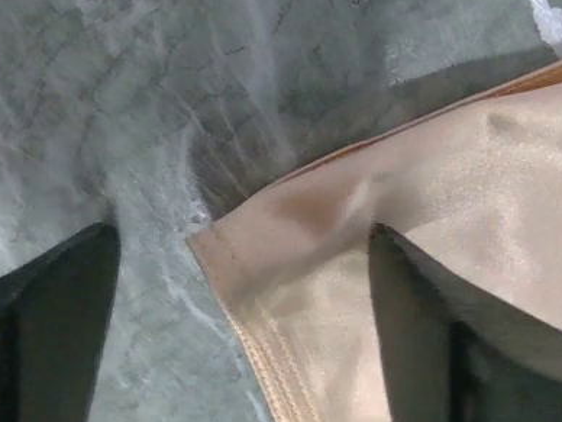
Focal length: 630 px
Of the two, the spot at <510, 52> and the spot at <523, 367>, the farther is the spot at <510, 52>.
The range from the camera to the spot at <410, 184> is 147mm.
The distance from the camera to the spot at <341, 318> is 171mm.
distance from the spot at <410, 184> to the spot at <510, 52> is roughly 36mm
